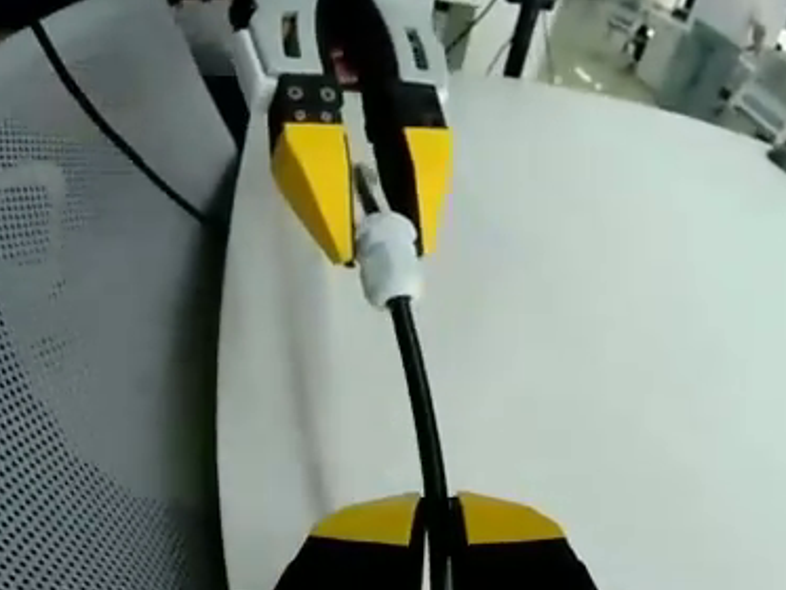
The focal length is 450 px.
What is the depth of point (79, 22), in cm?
16.4
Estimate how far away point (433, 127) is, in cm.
16.9
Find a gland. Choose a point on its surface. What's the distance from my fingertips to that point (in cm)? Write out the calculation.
Where the fingertips would meet: pixel (432, 480), depth: about 12.5 cm
Gland: pixel (386, 258), depth: about 14.4 cm
Forward = object depth - fingertip depth = 14.4 - 12.5 = 1.9 cm
Right of the fingertips: about -1.5 cm
Down from the fingertips: about -6.8 cm
Distance = sqrt(forward^2 + right^2 + down^2) = sqrt(1.9^2 + (-1.5)^2 + (-6.8)^2) = 7.2 cm
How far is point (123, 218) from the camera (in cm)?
19.8
